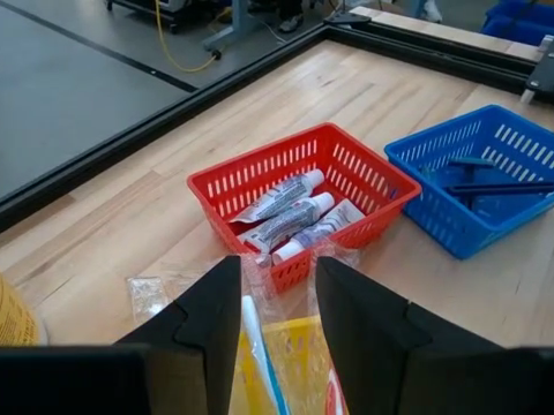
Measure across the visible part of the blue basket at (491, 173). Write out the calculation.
Real size ~ 15.4 cm
Opposite edges: (405, 214), (548, 129)
Size in pixels = sqrt((548 - 405)**2 + (214 - 129)**2) = 166 px
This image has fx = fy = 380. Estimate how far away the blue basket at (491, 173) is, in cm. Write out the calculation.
Distance = focal length * real size / size in pixels = 380 * 15.4 / 166 = 35.3 cm
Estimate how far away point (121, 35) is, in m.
2.726
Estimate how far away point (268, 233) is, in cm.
29.5
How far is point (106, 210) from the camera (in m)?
0.346
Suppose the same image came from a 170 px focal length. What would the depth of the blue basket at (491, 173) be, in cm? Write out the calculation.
Distance = focal length * real size / size in pixels = 170 * 15.4 / 166 = 15.8 cm
